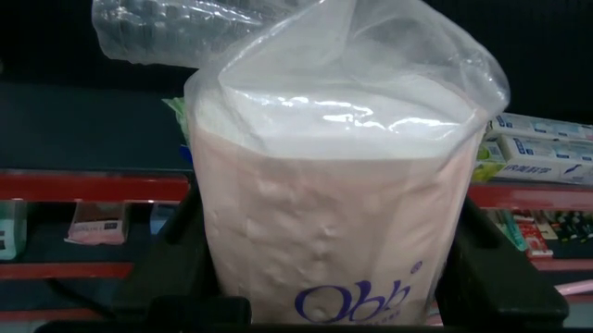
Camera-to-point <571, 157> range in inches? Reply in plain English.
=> Point <571, 157> sits 16.5 in from the camera.
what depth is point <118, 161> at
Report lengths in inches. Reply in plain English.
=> The distance between the camera and point <118, 161> comes out to 14.7 in.
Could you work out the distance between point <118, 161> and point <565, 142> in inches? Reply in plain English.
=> Measured in 3D, the distance from point <118, 161> to point <565, 142> is 23.9 in.
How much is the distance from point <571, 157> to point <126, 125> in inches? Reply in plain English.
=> A straight line from point <571, 157> to point <126, 125> would be 23.8 in long.
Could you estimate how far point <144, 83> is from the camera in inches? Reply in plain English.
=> From the lens, point <144, 83> is about 17.3 in away.
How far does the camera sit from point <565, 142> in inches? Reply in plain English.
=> The depth at point <565, 142> is 17.1 in.
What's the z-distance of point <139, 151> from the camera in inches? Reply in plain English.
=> Point <139, 151> has a depth from the camera of 15.2 in.
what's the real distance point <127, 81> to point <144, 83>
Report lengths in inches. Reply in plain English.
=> The distance of point <127, 81> from point <144, 83> is about 0.9 in.
